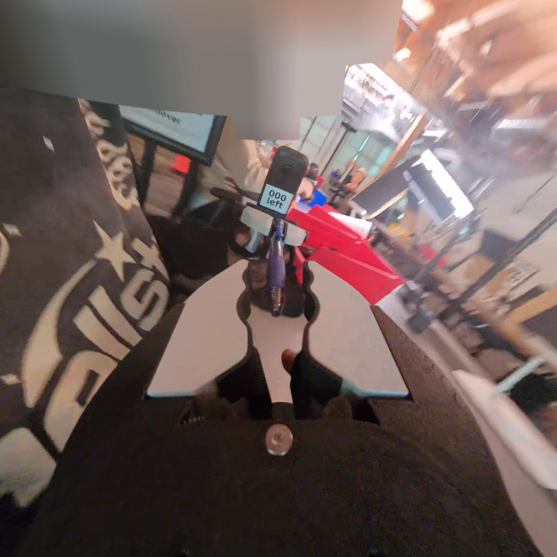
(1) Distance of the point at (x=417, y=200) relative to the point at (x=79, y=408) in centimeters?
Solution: 316.7 cm
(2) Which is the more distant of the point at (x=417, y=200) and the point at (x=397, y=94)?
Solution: The point at (x=397, y=94)
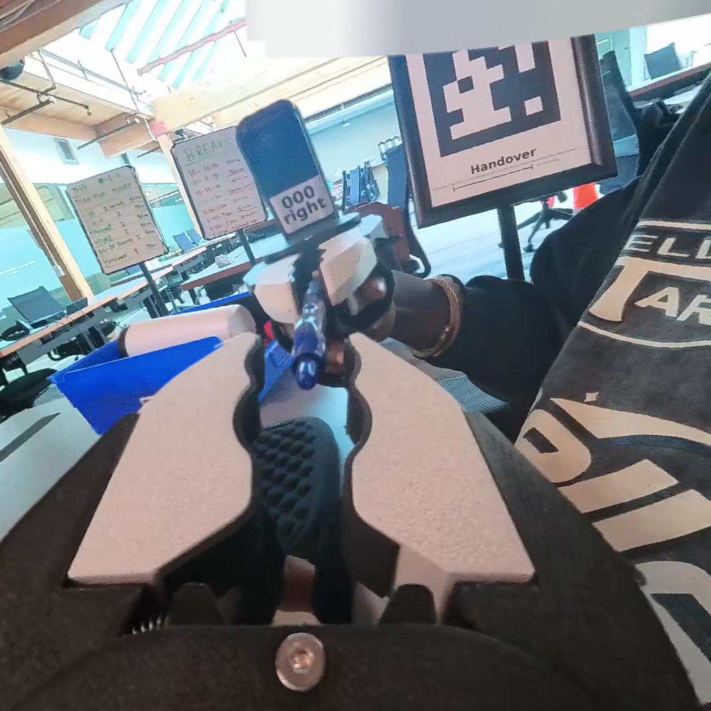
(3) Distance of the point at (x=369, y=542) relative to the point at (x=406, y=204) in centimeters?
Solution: 222.8 cm
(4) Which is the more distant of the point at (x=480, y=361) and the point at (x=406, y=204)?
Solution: The point at (x=406, y=204)
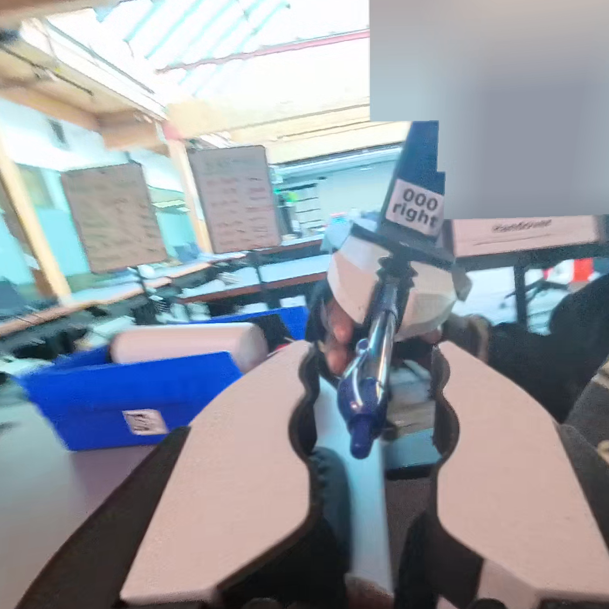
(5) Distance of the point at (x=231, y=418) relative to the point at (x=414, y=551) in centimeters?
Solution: 20.5 cm
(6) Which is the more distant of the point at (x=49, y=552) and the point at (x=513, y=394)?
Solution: The point at (x=49, y=552)
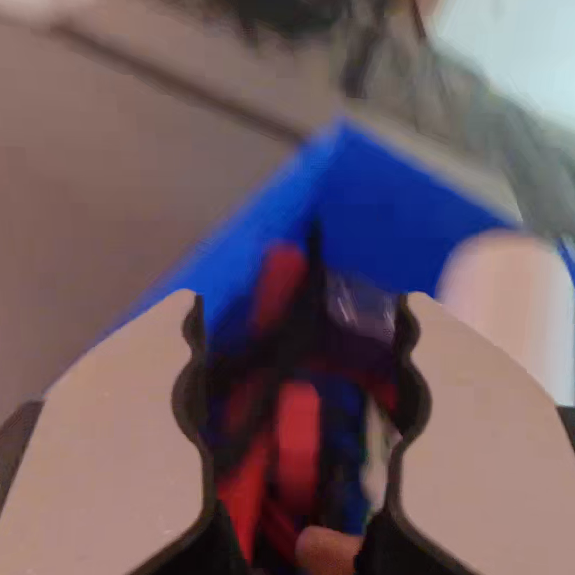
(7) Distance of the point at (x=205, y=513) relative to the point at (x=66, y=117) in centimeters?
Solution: 42.3 cm
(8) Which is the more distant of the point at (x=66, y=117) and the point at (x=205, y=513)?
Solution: The point at (x=66, y=117)
